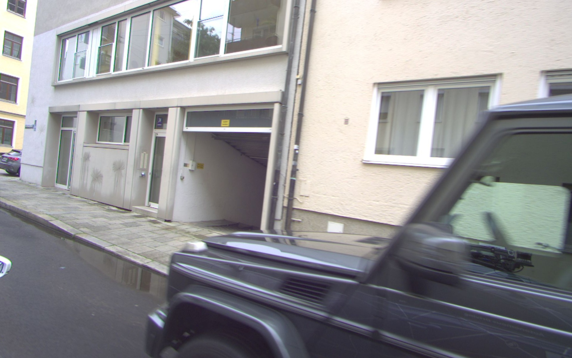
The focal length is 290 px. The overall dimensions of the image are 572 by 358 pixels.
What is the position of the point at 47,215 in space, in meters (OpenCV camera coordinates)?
(-5.46, 0.63, 6.70)

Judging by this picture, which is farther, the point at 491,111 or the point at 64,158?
the point at 64,158

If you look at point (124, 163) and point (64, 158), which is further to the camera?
point (64, 158)

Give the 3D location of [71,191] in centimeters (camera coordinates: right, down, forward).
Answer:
(-756, 16, 1028)

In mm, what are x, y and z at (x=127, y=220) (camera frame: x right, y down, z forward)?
(-3910, 796, 7187)

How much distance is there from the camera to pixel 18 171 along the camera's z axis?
15185 millimetres

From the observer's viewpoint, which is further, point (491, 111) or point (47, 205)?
point (47, 205)

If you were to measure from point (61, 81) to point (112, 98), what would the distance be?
3.90 meters

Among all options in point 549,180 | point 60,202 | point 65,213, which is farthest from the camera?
point 60,202

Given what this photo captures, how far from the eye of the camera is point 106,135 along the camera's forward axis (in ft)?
34.7

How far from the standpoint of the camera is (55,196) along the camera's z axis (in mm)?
9736

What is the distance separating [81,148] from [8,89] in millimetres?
26182

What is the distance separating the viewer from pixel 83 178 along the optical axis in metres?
9.88

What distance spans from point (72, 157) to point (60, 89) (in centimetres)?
260

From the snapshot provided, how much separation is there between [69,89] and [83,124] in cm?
214

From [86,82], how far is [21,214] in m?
5.19

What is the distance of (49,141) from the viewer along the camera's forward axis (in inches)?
457

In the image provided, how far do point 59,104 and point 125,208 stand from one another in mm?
6073

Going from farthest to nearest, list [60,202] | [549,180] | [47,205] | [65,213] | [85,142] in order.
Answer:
[85,142], [60,202], [47,205], [65,213], [549,180]

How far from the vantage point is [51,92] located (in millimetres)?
11757

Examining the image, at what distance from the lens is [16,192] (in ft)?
31.5

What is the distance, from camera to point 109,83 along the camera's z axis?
375 inches

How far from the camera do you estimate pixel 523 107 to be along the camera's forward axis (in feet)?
3.33
